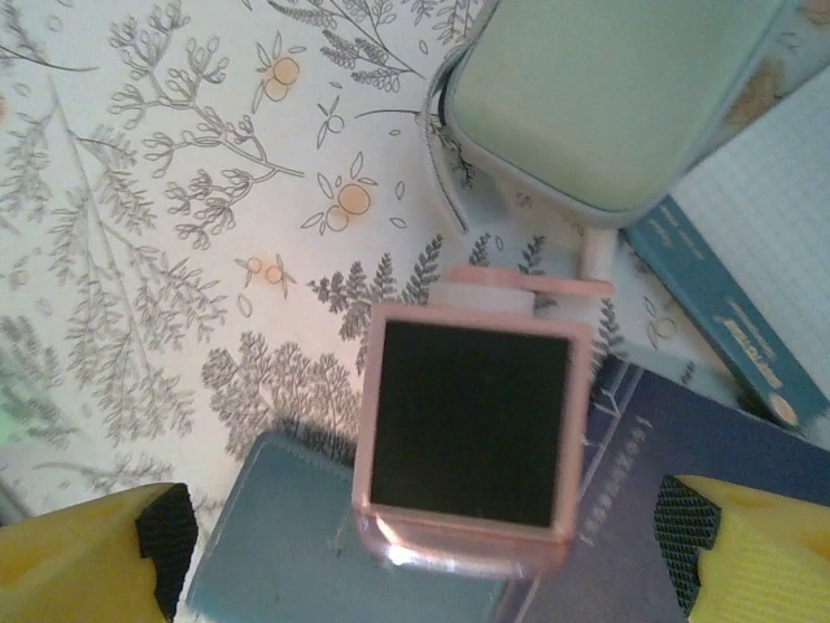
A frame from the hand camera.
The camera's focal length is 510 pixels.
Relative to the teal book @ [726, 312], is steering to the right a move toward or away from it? Toward
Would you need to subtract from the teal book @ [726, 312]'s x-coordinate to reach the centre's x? Yes
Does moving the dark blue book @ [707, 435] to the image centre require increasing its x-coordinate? No
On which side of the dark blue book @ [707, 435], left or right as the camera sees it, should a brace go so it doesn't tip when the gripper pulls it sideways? Left
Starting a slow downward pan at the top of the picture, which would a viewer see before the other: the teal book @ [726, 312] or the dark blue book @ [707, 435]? The teal book
